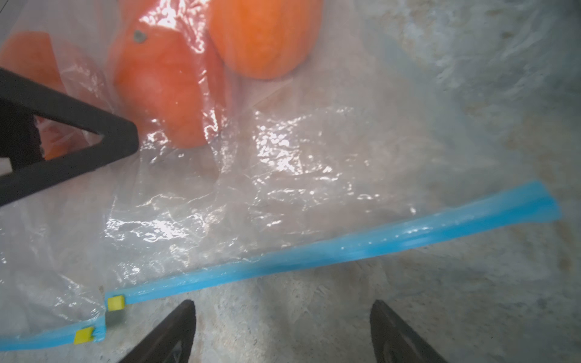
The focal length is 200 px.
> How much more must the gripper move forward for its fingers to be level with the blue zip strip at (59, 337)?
3.8 cm.
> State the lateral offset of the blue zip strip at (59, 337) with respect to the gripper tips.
19.5 cm to the left.
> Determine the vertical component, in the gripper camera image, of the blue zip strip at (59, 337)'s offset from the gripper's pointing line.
9.7 cm down.
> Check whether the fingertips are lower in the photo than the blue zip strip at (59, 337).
No.
